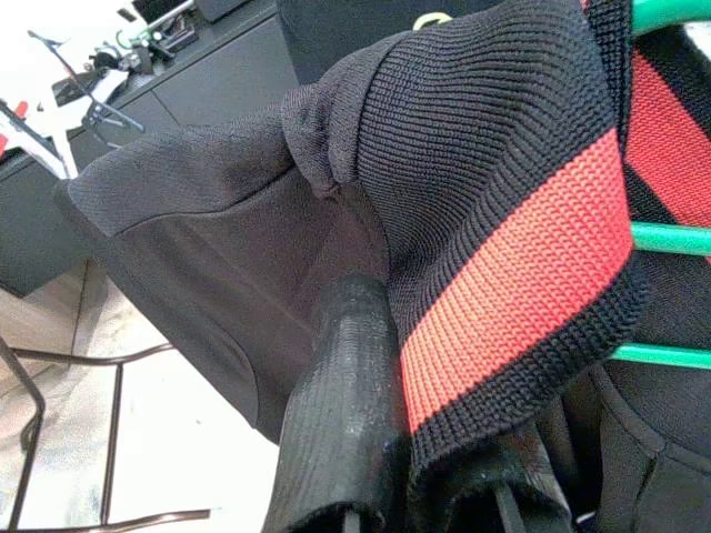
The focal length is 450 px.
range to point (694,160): 8.7 cm
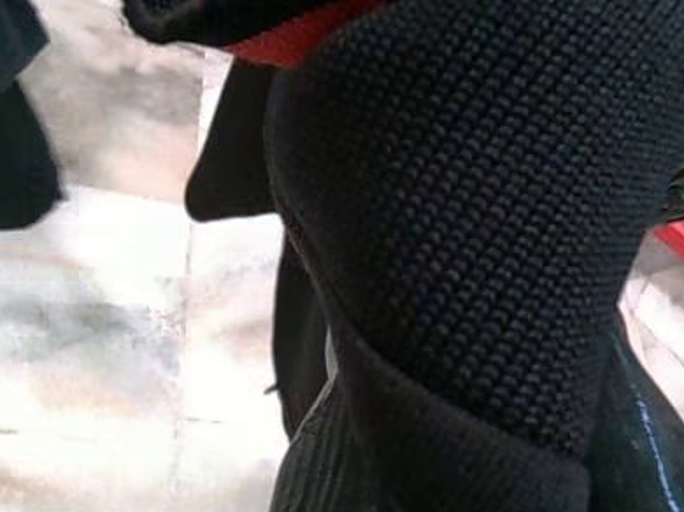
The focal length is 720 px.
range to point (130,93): 107.1 cm
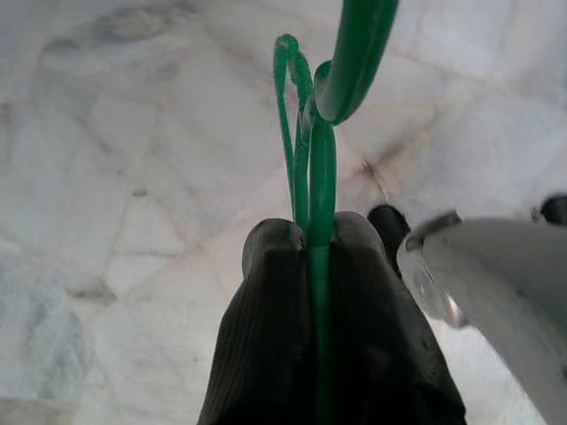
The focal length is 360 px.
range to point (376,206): 63.7 cm
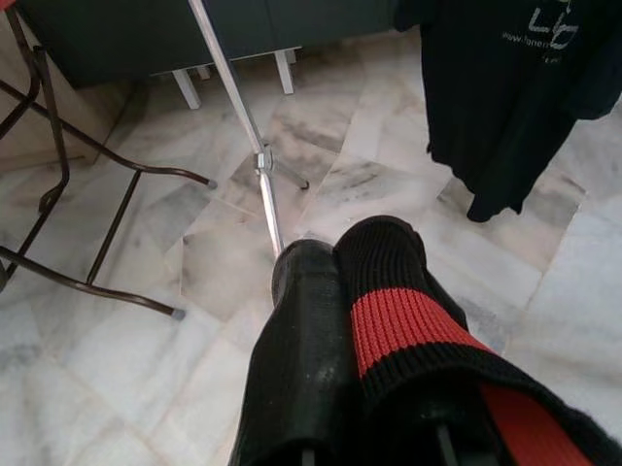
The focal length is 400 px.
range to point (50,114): 97.4 cm
